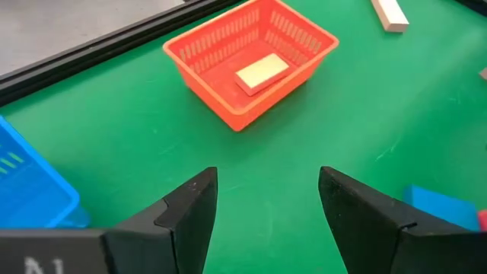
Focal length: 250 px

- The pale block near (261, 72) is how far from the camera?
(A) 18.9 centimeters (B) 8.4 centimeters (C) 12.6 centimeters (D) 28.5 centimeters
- D
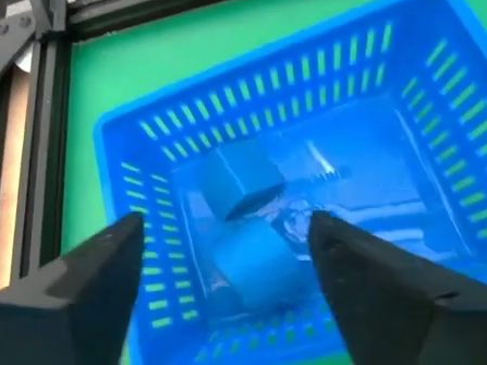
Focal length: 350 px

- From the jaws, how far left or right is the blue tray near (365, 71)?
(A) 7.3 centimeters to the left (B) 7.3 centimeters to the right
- B
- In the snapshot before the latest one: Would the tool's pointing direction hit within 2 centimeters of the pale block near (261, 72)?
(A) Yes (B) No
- B
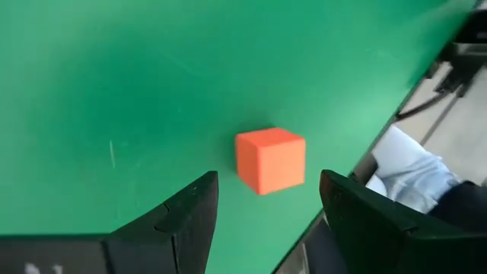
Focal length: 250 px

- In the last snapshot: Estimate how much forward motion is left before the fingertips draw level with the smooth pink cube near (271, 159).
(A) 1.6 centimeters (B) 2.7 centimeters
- B
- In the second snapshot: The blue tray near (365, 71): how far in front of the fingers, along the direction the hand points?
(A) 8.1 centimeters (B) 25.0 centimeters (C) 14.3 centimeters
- A
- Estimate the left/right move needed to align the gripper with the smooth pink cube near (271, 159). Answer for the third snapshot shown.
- 0.4 centimeters to the right
